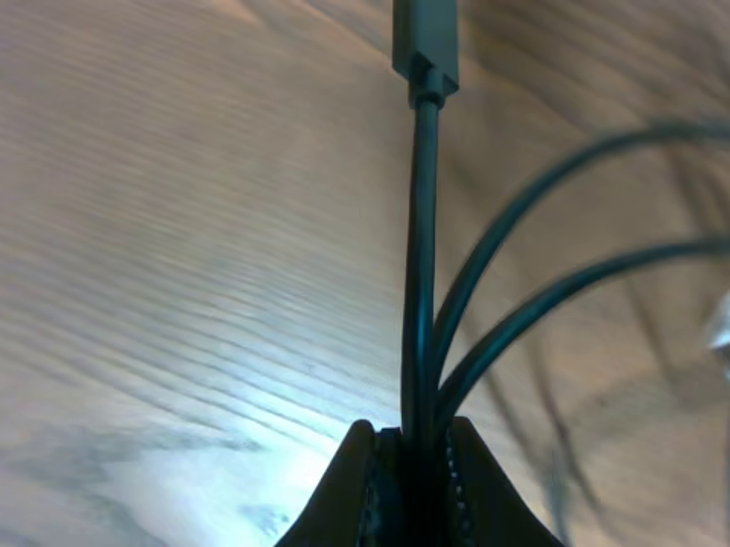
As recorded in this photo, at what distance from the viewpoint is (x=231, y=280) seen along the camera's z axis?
22.9 cm

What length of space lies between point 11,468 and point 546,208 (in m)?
0.27

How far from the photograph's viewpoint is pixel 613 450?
0.23 metres

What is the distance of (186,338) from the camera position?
0.23m

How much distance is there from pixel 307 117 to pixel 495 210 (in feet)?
0.31

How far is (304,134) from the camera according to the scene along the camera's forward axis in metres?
0.23

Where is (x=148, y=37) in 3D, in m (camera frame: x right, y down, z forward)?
(-0.096, -0.105, 0.228)

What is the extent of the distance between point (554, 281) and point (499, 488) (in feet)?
0.60

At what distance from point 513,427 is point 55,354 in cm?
21.1

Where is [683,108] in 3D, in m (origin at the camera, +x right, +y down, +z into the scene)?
(0.153, -0.079, 0.222)

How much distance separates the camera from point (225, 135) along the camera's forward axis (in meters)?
0.23

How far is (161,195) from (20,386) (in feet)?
0.35

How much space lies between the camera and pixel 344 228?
22.8cm

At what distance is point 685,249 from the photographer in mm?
223

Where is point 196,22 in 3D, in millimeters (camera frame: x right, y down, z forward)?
(-75, -113, 228)

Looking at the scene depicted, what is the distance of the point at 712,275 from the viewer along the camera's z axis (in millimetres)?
223

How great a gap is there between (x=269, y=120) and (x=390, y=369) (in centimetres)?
12.6

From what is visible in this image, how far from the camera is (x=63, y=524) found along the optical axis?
234mm
